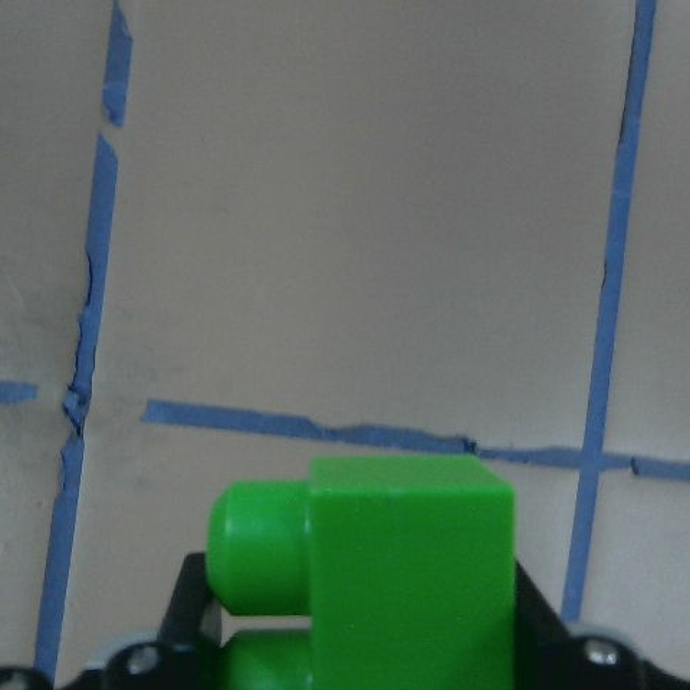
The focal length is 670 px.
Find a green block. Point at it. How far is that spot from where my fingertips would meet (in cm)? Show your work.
Where the fingertips would meet: pixel (348, 585), depth ≈ 16.0 cm
Green block: pixel (390, 549), depth ≈ 12.8 cm
Forward = object depth - fingertip depth = 12.8 - 16.0 = -3.2 cm
Right of the fingertips ≈ 0.6 cm
Down from the fingertips ≈ -1.8 cm
Distance = sqrt(forward^2 + right^2 + down^2) = sqrt((-3.2)^2 + 0.6^2 + (-1.8)^2) = 3.7 cm
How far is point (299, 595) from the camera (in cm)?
13.6
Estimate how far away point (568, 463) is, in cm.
31.6
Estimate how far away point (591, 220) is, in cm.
31.4
